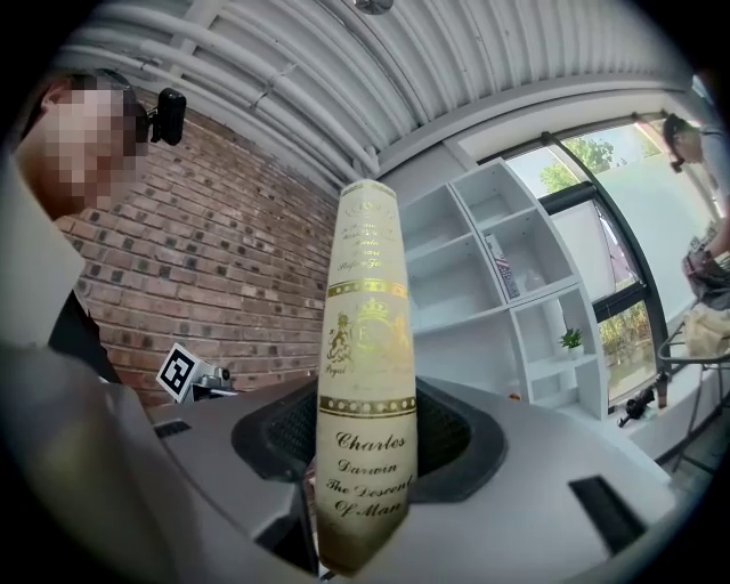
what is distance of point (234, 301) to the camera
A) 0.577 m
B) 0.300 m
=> A
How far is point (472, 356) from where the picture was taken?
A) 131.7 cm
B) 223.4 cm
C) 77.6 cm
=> C
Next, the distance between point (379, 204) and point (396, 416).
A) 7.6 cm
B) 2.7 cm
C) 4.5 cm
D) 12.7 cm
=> D
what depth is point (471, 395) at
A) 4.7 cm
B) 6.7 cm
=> B
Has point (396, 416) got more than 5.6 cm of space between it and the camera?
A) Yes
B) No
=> A
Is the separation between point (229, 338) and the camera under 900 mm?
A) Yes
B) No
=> A
